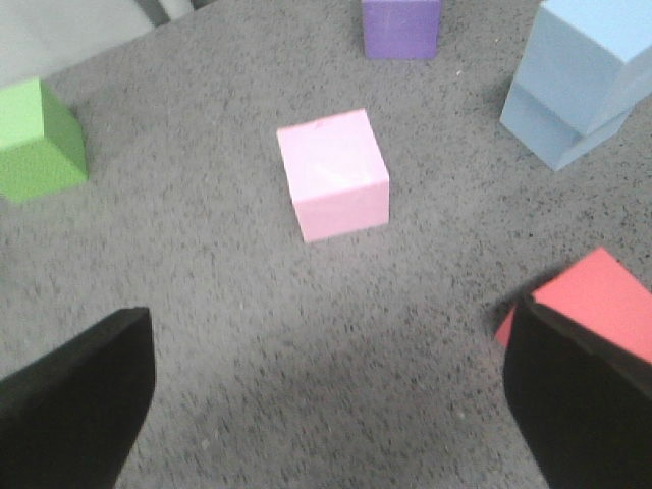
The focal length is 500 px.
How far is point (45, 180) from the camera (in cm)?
38.7
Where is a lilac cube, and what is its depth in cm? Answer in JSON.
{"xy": [401, 28], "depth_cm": 40.2}
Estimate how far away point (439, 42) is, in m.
0.44
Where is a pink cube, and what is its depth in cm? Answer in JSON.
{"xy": [338, 177], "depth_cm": 31.0}
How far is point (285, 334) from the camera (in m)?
0.33
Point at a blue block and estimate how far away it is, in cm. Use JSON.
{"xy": [531, 121], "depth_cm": 35.6}
